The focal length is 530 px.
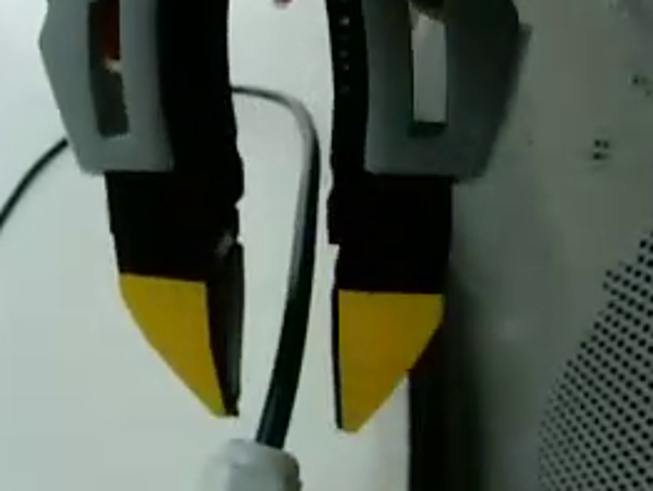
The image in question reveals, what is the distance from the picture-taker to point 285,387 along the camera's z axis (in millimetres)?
117

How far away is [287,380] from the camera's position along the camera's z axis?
0.388ft

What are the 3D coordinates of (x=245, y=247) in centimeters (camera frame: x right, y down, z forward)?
(-3.9, 0.1, 25.2)

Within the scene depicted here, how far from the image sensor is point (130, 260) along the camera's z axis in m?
0.10

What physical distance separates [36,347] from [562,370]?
25.2 cm

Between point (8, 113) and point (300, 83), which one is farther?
point (8, 113)

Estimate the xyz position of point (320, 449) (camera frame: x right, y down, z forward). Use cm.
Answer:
(-0.1, 8.0, 19.6)

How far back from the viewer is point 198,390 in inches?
4.48

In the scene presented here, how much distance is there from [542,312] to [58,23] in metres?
0.19

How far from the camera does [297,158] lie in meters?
0.28

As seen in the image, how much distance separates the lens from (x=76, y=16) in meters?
0.08

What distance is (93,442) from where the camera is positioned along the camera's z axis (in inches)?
8.34

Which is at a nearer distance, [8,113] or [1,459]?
[1,459]

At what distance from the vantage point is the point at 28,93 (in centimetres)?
37.7

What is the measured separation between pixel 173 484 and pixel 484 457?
12.7cm

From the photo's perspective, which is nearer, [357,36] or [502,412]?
[357,36]
